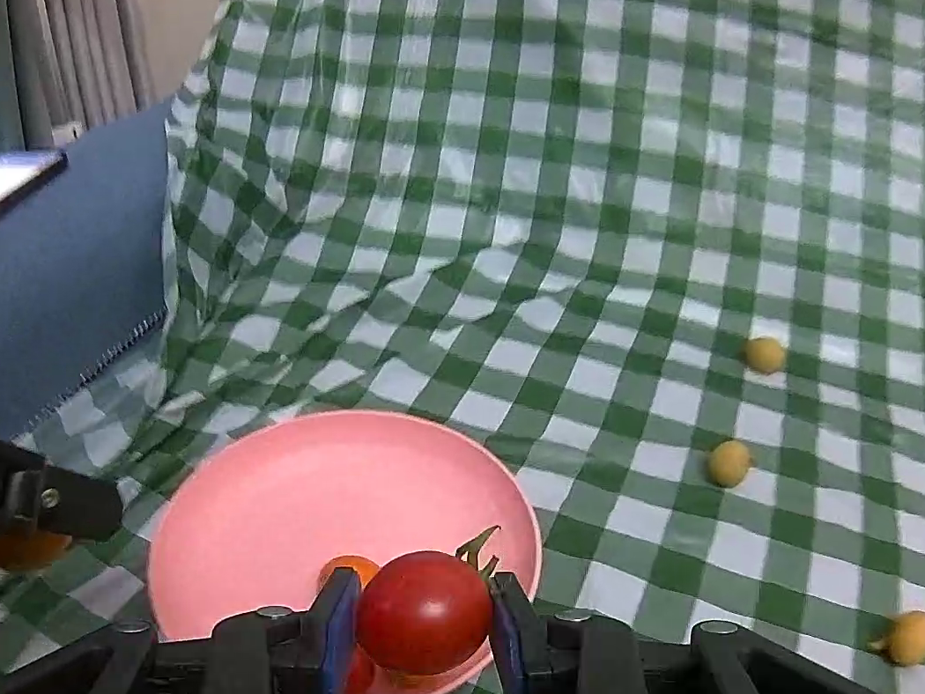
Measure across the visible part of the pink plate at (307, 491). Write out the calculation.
Physical size: about 19.6 cm
Edge pixels: (155, 538), (521, 493)
Size in the image = sqrt((521 - 155)^2 + (538 - 493)^2) = 369 px
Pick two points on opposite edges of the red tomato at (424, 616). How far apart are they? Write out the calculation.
Physical size: about 2.5 cm
Edge pixels: (424, 551), (424, 675)
Size in the image = 675 - 551 = 124 px
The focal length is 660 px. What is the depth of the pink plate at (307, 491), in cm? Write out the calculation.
Distance = focal length * physical size / size in the image = 660 * 19.6 / 369 = 35.1 cm
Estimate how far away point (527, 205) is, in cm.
58.6
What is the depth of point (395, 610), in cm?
12.2
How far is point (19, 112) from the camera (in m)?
0.732
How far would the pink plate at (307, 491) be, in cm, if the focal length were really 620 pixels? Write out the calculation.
Distance = focal length * physical size / size in the image = 620 * 19.6 / 369 = 32.9 cm
